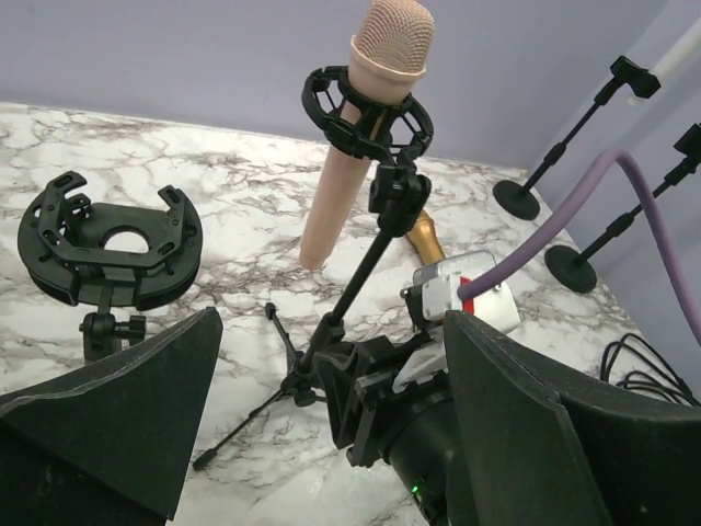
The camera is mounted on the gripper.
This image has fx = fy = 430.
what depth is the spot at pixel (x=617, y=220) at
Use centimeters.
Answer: Maybe 73.3 centimeters.
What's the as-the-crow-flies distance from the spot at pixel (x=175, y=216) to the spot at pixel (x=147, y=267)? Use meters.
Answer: Just about 0.038 meters.
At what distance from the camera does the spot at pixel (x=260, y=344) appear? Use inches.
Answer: Maybe 19.3 inches.
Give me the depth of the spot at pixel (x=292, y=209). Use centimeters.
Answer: That's 65.1 centimeters.
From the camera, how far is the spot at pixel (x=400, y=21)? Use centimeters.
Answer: About 23.7 centimeters from the camera.
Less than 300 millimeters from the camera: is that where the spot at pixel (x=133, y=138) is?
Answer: no
